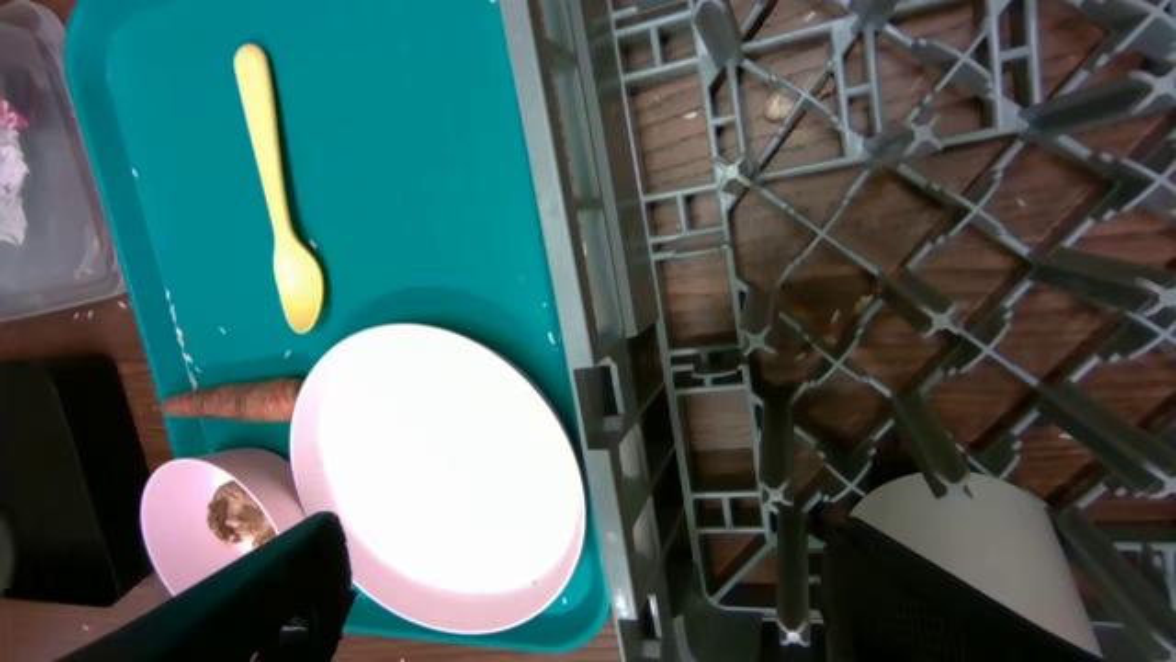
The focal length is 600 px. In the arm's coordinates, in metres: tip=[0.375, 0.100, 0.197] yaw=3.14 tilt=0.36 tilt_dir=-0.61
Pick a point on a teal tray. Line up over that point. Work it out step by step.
Teal tray: at (401, 125)
Where the gripper would land: (710, 313)
Offset right in the picture ≈ -0.164 m
Offset up in the picture ≈ 0.090 m
Picture right, in the arm's axes = (cos(yaw), sin(yaw)) = (cos(3.14), sin(3.14)) = (-1.000, 0.002)
Picture up, in the arm's axes = (-sin(yaw), cos(yaw)) = (-0.002, -1.000)
Move = offset right × picture right + offset up × picture up = -0.164 × (-1.000, 0.002) + 0.090 × (-0.002, -1.000) = (0.164, -0.090) m
Target = tip + move = (0.375, 0.100) + (0.164, -0.090) = (0.539, 0.010) m
Length of the move = √(0.164² + (-0.090)²) = 0.187 m
Lined up before the move (within 0.02 m)? 0.187 ≥ 0.02, so no
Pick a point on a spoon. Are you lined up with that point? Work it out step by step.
Spoon: at (296, 265)
Where the gripper would land: (710, 313)
Offset right in the picture ≈ -0.232 m
Offset up in the picture ≈ 0.015 m
Picture right, in the arm's axes = (cos(yaw), sin(yaw)) = (cos(3.14), sin(3.14)) = (-1.000, 0.002)
Picture up, in the arm's axes = (-sin(yaw), cos(yaw)) = (-0.002, -1.000)
Move = offset right × picture right + offset up × picture up = -0.232 × (-1.000, 0.002) + 0.015 × (-0.002, -1.000) = (0.232, -0.015) m
Target = tip + move = (0.375, 0.100) + (0.232, -0.015) = (0.607, 0.085) m
Length of the move = √(0.232² + (-0.015)²) = 0.232 m
Lined up (within 0.02 m)? 0.232 ≥ 0.02, so no
